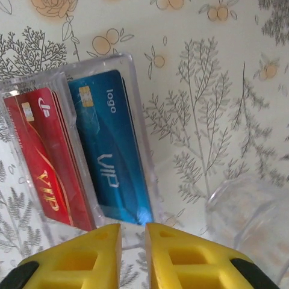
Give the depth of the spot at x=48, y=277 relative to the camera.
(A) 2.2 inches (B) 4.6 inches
A
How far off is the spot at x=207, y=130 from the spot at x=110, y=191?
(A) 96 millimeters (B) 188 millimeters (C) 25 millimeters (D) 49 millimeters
A
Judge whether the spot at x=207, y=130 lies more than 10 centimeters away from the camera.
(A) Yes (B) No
A
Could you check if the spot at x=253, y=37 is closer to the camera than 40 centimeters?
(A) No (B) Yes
B
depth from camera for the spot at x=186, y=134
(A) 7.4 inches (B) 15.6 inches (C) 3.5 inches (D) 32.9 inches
A
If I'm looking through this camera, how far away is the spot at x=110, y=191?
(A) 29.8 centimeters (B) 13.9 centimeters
B
